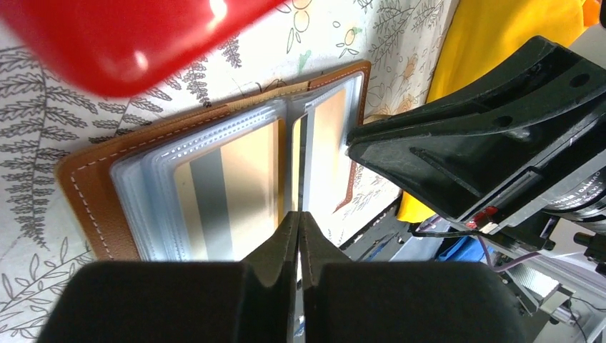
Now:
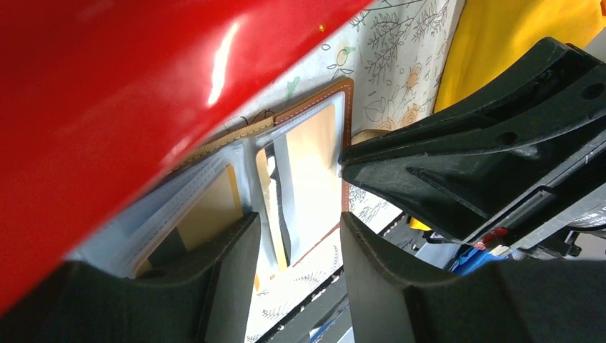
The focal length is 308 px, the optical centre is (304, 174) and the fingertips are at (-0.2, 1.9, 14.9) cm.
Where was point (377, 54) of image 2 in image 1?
[381, 39]
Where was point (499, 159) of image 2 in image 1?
[494, 142]
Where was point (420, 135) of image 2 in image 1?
[423, 118]
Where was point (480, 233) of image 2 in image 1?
[473, 211]
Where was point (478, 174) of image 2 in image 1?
[473, 157]
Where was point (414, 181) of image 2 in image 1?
[416, 162]
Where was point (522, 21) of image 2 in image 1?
[512, 20]
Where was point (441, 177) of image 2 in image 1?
[440, 158]
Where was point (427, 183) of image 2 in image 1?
[428, 163]
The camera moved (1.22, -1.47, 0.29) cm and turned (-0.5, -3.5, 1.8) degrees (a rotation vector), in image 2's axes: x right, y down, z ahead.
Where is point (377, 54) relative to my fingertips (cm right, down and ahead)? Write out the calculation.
In image 1: (381, 39)
Lens distortion: small
Corrected for the turn = (381, 39) rotated by (0.5, 3.5, -1.8) degrees = (397, 31)
Parallax in y = 31 - 54 = -23 px
Pixels from centre = 31 - 174 = -143 px
Depth = (focal length × move down - pixels from centre × move ahead) / parallax = (308 × (-1.47) - (-143) × 0.29) / (-23) = (-452.76 - (-41.47)) / (-23) = -411.29 / (-23) = 17.9 cm
Right of the camera = (x - centre x) × depth / focal length = (377 - 304) × 17.9 / 308 = 4.2 cm
Down from the camera = (y - centre y) × depth / focal length = (54 - 174) × 17.9 / 308 = -7.0 cm
Offset = (right, down, depth) - fingertips = (4.2, -7.0, 17.9) - (-0.2, 1.9, 14.9) = (4.4, -8.9, 3.0) cm
Between the fingers? no
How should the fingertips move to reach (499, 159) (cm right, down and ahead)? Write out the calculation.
In image 1: (494, 142)
Lens distortion: small
Corrected for the turn = (494, 142) rotated by (0.5, 3.5, -1.8) degrees = (520, 131)
Parallax in y = 131 - 159 = -28 px
Pixels from centre = 131 - 174 = -43 px
Depth = (focal length × move down - pixels from centre × move ahead) / parallax = (308 × (-1.47) - (-43) × 0.29) / (-28) = (-452.76 - (-12.47)) / (-28) = -440.29 / (-28) = 15.7 cm
Right of the camera ≈ 10.1 cm
Down from the camera ≈ -0.8 cm
Offset = (right, down, depth) - fingertips = (10.1, -0.8, 15.7) - (-0.2, 1.9, 14.9) = (10.3, -2.7, 0.8) cm
Between the fingers? no
